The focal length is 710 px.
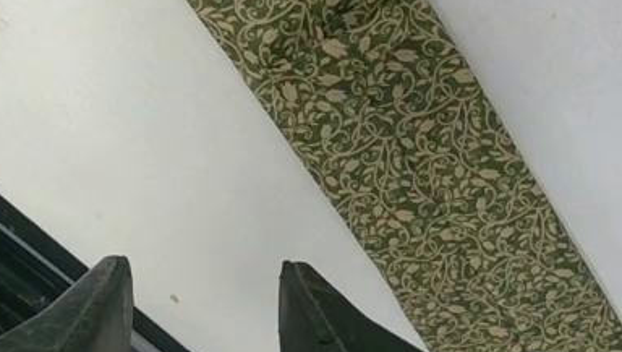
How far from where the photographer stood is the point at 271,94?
24.6 centimetres

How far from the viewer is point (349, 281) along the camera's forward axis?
30.3cm

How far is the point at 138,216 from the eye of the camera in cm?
27.9

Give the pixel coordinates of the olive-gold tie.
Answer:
(379, 77)

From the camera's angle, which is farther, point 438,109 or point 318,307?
point 438,109

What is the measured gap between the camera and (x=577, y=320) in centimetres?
31.6

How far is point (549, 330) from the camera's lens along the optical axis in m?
0.319

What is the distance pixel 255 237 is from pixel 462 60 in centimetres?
10.6

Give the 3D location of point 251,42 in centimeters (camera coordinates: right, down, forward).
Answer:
(-2.0, -4.4, 23.4)

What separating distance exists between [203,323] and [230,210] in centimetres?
6.8

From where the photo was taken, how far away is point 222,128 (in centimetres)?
25.6

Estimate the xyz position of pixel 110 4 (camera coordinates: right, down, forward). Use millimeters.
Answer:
(-66, -57, 226)

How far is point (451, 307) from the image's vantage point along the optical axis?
1.018 feet

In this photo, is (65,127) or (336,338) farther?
(65,127)

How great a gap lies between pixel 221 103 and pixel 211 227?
2.31 inches

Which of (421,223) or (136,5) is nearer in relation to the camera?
(136,5)

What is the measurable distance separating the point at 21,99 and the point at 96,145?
3.2cm

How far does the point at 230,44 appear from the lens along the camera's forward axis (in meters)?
0.234
